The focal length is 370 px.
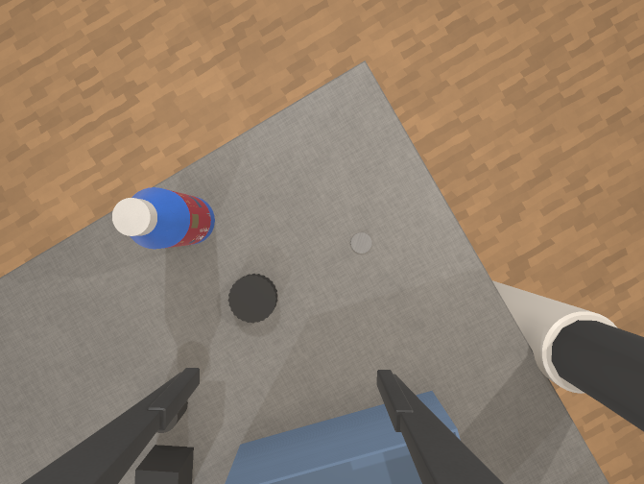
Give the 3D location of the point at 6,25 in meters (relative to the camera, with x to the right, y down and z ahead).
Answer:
(-0.906, -0.621, 1.066)

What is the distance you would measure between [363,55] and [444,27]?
24.4cm

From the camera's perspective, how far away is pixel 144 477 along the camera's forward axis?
38.9 cm

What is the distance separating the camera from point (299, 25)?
1060mm

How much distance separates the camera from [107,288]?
16.80 inches

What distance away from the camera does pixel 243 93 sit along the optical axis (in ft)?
3.51

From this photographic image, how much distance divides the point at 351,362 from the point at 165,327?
0.22 meters

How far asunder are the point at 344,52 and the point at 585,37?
68.5 centimetres

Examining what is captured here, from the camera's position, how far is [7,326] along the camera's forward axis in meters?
0.43

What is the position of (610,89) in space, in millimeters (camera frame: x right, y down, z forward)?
(819, -432, 1061)

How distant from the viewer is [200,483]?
0.43 metres

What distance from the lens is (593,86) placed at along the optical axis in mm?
1061

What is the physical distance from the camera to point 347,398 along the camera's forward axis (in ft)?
1.41

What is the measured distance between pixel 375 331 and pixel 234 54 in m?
0.95
